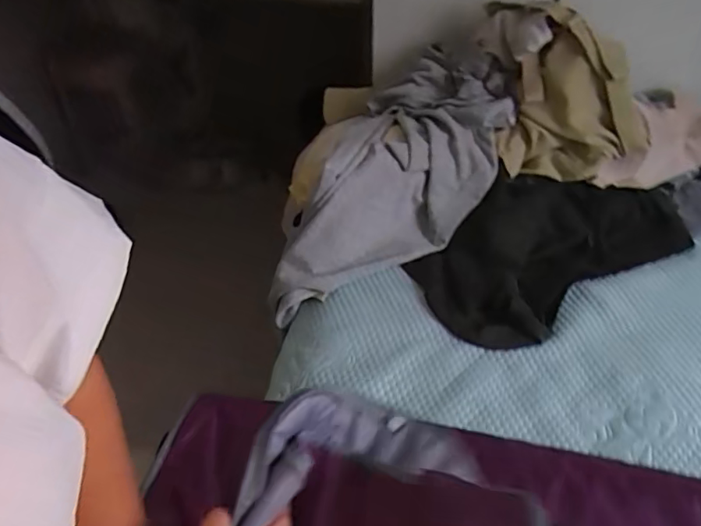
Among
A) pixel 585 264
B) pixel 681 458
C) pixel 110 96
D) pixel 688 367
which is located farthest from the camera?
pixel 110 96

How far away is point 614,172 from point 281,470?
79.8 centimetres

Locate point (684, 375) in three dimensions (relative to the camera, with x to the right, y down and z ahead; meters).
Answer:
(0.488, 0.165, 0.819)

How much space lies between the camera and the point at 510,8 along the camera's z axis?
3.437ft

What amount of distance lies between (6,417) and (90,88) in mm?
1484

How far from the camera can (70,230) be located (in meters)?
0.37

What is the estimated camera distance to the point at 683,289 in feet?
3.01

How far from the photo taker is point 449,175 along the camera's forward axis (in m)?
1.01

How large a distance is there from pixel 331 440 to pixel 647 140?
2.530ft

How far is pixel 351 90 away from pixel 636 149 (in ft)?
1.94

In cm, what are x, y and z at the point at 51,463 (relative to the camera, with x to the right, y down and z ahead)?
(-15.9, 10.7, 31.3)

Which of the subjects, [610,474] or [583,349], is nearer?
[610,474]

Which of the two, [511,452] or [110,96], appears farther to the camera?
[110,96]

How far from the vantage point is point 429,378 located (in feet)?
2.79

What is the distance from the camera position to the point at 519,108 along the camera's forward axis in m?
1.01

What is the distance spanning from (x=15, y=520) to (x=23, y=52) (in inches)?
61.63

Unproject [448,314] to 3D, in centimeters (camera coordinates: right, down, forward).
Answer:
(15.7, 8.2, 90.5)

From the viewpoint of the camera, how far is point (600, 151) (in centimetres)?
97.8

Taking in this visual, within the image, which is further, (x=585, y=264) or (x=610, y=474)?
(x=585, y=264)

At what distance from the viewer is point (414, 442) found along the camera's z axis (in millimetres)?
567

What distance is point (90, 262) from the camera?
38.8cm

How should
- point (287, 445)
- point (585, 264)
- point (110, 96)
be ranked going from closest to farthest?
point (287, 445)
point (585, 264)
point (110, 96)

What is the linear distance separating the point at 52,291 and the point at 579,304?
777mm
